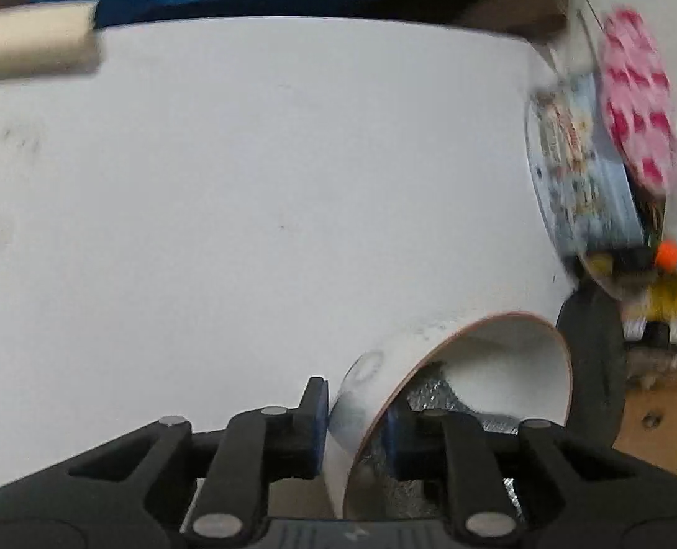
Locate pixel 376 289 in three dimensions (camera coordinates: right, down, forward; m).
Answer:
(0.019, 0.008, 0.238)

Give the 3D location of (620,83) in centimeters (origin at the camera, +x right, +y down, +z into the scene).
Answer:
(22.5, -15.5, 30.0)

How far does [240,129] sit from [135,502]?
0.170m

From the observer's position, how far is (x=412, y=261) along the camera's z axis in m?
0.260

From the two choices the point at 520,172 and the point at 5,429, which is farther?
the point at 520,172

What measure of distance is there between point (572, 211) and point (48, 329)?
381 millimetres

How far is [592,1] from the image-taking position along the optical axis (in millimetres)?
446

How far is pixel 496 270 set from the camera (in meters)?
0.319

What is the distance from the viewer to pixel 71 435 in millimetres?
136

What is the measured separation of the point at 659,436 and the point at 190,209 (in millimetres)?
520

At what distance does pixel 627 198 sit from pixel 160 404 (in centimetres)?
35.7

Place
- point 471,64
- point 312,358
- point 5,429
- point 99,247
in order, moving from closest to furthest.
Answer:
point 5,429
point 99,247
point 312,358
point 471,64

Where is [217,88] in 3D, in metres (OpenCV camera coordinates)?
(-0.055, -0.083, 0.192)

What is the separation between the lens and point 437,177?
0.287 meters

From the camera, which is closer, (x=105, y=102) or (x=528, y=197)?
(x=105, y=102)

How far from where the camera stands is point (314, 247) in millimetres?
216

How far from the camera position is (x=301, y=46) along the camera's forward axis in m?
0.226

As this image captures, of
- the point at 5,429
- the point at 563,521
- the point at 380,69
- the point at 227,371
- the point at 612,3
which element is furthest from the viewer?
the point at 612,3

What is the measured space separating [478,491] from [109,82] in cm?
18.5

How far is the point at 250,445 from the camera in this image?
8.5cm

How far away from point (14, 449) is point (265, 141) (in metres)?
0.166

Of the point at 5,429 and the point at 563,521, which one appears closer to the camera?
the point at 563,521

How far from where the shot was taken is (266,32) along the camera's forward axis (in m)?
0.212
